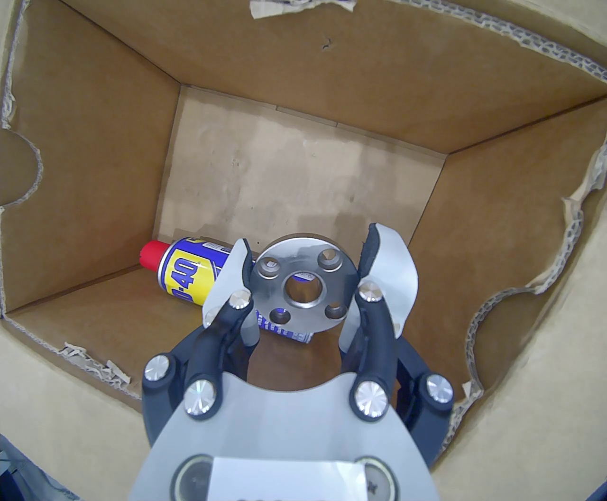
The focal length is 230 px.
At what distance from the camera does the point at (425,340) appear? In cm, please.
The point at (425,340) sits about 15.7 cm away.

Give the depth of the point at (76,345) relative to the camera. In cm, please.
Looks like 14.7 cm.

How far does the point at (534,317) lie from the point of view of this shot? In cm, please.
It's about 8.8 cm away.

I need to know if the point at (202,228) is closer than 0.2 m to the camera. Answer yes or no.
no

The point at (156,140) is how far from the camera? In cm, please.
Roughly 23.0 cm.

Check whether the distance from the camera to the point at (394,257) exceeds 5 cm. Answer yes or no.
yes

